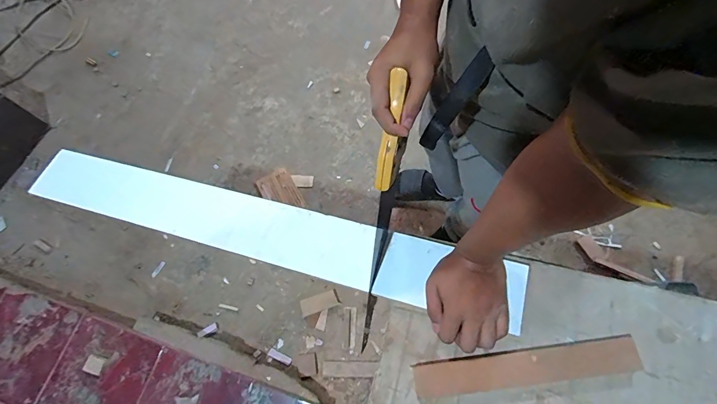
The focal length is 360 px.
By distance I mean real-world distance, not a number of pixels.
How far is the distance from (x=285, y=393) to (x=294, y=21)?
5.093ft

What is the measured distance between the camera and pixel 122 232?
140.4 centimetres

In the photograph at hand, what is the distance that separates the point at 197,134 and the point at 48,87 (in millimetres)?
797

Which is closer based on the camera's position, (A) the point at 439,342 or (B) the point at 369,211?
(A) the point at 439,342

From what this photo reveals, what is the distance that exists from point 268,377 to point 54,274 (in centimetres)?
93.9

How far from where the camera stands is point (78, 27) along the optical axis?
1789 millimetres

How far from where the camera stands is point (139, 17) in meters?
1.758

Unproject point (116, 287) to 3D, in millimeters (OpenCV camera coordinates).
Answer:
(-870, 306, 1287)

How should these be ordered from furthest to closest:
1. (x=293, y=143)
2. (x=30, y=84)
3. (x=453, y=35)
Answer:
(x=30, y=84), (x=293, y=143), (x=453, y=35)

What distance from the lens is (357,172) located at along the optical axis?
1372 mm

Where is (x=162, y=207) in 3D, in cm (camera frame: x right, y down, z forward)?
(-33.3, 0.9, 60.8)

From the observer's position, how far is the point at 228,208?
1.949ft

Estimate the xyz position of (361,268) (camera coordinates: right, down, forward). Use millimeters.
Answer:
(5, 97, 523)

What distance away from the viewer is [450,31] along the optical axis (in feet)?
1.446

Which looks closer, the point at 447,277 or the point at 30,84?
the point at 447,277

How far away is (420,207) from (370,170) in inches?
9.28

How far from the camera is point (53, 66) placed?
5.576 ft

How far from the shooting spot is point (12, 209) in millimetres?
1484

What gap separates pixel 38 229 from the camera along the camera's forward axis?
1429 millimetres

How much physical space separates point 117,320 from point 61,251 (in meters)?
0.452

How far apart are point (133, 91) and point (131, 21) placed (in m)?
0.427

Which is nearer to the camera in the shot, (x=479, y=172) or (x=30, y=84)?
(x=479, y=172)

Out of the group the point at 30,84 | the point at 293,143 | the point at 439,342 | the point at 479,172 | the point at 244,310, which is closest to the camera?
the point at 439,342
